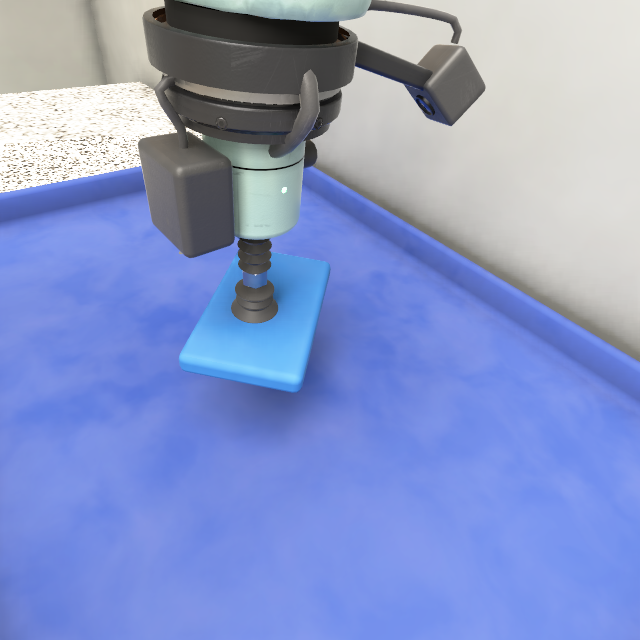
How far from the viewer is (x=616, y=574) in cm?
20.6

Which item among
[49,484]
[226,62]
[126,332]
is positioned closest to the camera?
[226,62]

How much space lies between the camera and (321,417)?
25.5cm

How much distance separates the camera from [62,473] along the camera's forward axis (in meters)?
0.214

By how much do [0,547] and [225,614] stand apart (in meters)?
0.106

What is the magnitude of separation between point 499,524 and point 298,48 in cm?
23.1

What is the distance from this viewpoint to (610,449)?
0.259 m

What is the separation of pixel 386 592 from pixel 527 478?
10.6 centimetres

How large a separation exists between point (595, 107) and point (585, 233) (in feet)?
0.260

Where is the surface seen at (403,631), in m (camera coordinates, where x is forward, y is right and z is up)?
(0.180, 0.036, -0.134)

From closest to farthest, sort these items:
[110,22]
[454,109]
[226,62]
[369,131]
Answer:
[226,62]
[454,109]
[369,131]
[110,22]

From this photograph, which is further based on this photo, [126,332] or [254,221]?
[126,332]

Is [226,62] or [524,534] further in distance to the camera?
[524,534]

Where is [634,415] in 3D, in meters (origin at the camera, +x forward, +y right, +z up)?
(0.281, 0.211, -0.064)

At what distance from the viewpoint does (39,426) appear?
232 mm

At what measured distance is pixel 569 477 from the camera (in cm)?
24.2

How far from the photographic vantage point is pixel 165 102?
0.134 meters

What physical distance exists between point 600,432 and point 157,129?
61.1 cm

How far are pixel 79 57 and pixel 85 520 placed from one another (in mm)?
917

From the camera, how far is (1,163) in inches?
18.27

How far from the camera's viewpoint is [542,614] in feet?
0.623

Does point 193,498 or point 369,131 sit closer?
point 193,498

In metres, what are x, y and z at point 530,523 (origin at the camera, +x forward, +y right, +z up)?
(0.220, 0.110, -0.107)
